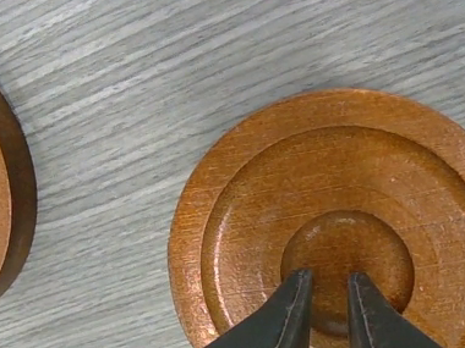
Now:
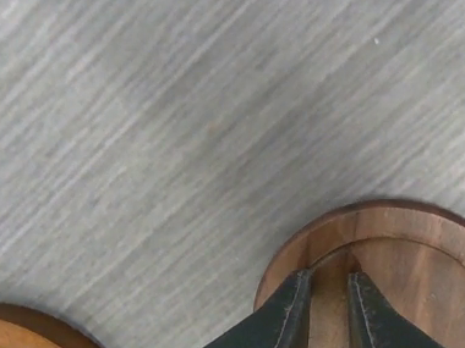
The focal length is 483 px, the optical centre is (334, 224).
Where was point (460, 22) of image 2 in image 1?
out of view
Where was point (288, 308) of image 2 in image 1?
on the gripper
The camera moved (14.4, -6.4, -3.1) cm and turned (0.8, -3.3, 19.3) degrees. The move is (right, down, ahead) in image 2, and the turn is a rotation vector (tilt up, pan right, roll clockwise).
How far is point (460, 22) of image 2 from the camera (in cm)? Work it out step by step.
In image 1: out of view, so can't triangulate
Depth ~ 13.6 cm
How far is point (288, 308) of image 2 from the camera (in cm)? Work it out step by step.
In image 1: it moves with the camera, so can't triangulate
Depth ~ 10.9 cm
